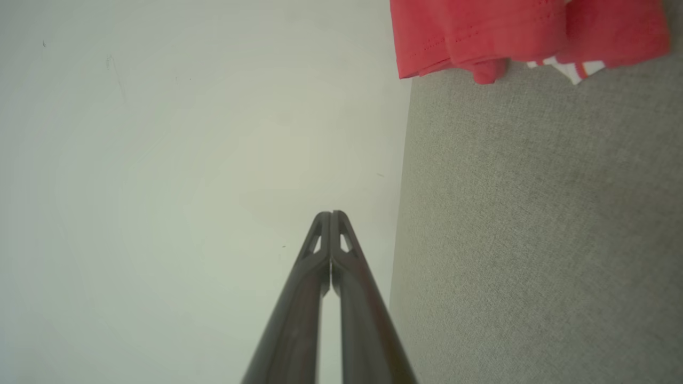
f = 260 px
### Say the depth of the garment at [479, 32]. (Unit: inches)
4.9 inches

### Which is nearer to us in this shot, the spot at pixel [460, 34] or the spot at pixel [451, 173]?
The spot at pixel [460, 34]

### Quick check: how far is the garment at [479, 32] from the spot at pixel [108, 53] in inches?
24.2 inches

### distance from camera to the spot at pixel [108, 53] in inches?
17.8 inches

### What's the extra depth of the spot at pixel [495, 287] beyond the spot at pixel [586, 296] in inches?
2.4 inches

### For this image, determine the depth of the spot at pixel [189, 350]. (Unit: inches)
32.3 inches

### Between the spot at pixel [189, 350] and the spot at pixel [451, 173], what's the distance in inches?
37.4 inches

